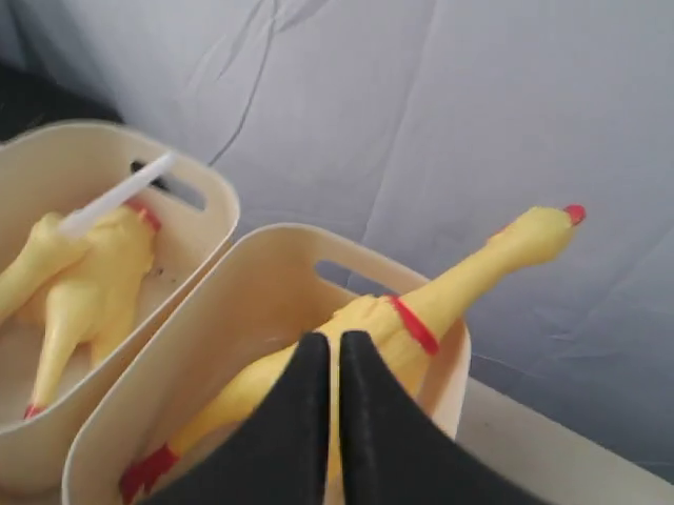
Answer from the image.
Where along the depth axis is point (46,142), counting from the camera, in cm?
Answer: 41.4 centimeters
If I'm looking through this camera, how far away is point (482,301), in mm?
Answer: 604 millimeters
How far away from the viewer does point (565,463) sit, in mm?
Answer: 468 millimeters
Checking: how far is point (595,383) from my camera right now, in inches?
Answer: 23.5 inches
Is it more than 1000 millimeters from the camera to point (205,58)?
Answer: Nope
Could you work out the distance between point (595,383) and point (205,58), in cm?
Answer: 57.4 centimeters
